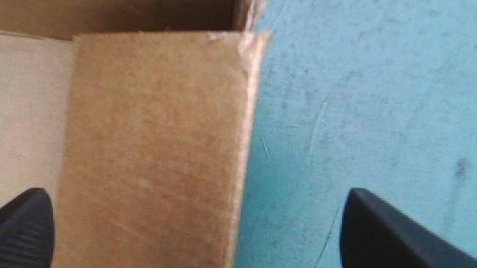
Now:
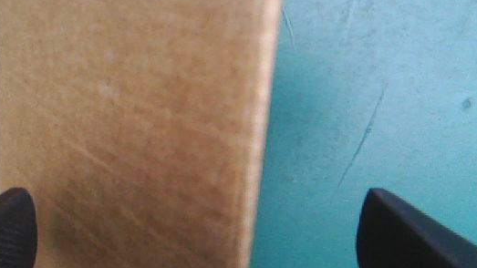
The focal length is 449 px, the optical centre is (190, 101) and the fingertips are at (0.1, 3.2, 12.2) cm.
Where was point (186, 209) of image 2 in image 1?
[191, 261]
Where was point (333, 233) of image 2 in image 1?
out of view
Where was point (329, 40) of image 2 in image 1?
[297, 163]
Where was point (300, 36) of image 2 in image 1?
[275, 159]
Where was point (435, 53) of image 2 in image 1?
[376, 179]
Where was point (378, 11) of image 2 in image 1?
[332, 144]
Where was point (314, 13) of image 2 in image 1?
[284, 142]
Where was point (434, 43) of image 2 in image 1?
[375, 171]
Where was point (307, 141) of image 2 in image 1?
[281, 244]
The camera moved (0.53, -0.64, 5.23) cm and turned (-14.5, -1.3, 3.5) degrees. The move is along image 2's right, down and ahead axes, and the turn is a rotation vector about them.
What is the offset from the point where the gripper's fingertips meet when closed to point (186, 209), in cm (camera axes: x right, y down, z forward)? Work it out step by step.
In image 1: (191, 261)
Lens distortion: small
Corrected for the turn = (191, 261) rotated by (14.5, 1.3, -3.5) degrees = (207, 141)
Disparity in y = 141 - 209 = -68 px
Pixels from centre = 141 - 101 = 40 px
Depth = (focal length · move down - pixels from centre · move ahead) / disparity = (449 · (-0.64) - 40 · 5.23) / (-68) = (-287.36 - 209.2) / (-68) = -496.56 / (-68) = 7.3 cm
Right of the camera = (x - centre x) · depth / focal length = (186 - 190) · 7.3 / 449 = -0.1 cm
Down from the camera = (y - centre y) · depth / focal length = (209 - 101) · 7.3 / 449 = 1.8 cm
Offset = (right, down, depth) - fingertips = (-0.1, 1.8, 7.3) - (0.1, 3.2, 12.2) = (-0.2, -1.4, -4.9) cm
Would closing now pinch that exact spot? no
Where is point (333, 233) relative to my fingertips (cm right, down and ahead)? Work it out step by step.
In image 1: out of view, so can't triangulate
Depth by eye ≈ 19.1 cm
Right of the camera = (x - centre x) · depth / focal length = (333 - 190) · 19.1 / 449 = 6.1 cm
Down from the camera = (y - centre y) · depth / focal length = (233 - 101) · 19.1 / 449 = 5.6 cm
Offset = (right, down, depth) - fingertips = (6.1, 5.6, 19.1) - (0.1, 3.2, 12.2) = (6.0, 2.4, 6.9) cm
Would closing now pinch that exact spot? no
